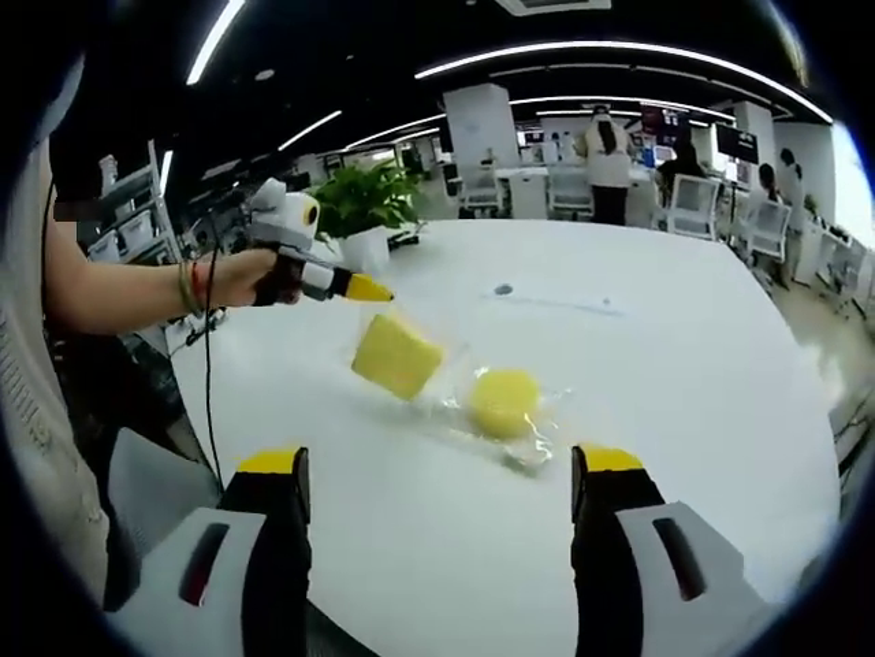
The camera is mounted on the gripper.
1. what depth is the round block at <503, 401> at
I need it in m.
0.30 metres
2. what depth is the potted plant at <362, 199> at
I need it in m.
0.71 metres
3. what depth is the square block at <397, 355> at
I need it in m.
0.32 metres
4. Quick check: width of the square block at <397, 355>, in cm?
9 centimetres
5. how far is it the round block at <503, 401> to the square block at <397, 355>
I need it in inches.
5 inches
